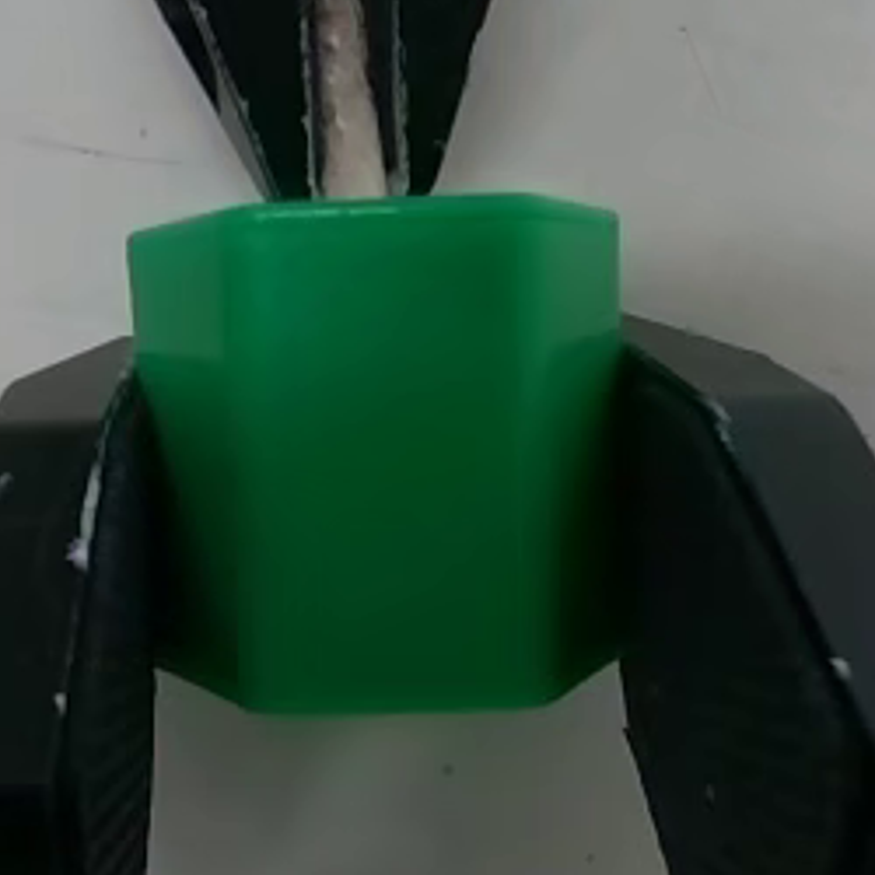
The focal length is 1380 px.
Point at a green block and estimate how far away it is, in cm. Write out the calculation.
Location: (372, 376)
Opposite edges: (371, 200), (389, 707)
Apparent span = sqrt((389 - 371)^2 + (707 - 200)^2) = 507 px
Actual span ≈ 2.9 cm
Depth = focal length * actual span / apparent span = 1380 * 2.9 / 507 = 7.9 cm
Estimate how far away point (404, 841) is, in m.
0.093
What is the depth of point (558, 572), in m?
0.079
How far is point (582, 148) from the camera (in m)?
0.104
